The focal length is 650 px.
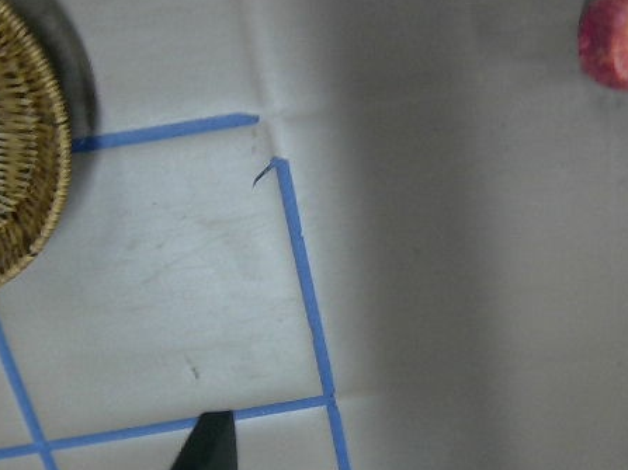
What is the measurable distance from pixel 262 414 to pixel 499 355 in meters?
0.195

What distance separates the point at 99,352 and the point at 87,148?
0.521ft

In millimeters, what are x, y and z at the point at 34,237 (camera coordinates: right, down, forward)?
(-187, 2, 454)

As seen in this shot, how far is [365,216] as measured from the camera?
473 millimetres

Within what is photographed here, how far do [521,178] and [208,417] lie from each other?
1.210 ft

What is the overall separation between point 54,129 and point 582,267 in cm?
38.7

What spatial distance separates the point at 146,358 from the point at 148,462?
3.76 inches

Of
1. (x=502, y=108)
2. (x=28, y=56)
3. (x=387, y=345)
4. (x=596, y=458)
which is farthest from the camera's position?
(x=596, y=458)

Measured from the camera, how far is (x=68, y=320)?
1.650 feet

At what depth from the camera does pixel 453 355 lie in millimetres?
511

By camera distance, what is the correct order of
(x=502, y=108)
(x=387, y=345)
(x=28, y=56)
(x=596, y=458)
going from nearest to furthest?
(x=28, y=56)
(x=502, y=108)
(x=387, y=345)
(x=596, y=458)

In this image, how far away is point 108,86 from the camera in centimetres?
44.4

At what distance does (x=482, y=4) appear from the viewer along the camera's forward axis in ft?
1.383

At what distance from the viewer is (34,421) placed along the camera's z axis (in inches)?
21.00

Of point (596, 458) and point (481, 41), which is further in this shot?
point (596, 458)

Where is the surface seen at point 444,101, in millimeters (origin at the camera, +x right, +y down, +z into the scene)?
(91, -93, 444)

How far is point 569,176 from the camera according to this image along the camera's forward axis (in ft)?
1.510

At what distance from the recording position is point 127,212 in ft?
1.554

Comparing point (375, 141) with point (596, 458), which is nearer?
point (375, 141)

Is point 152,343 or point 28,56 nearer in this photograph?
point 28,56

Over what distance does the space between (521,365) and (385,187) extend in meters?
0.187

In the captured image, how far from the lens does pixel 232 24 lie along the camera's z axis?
1.407 ft

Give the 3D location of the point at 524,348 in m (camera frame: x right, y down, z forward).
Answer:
(0.168, 0.091, 0.508)
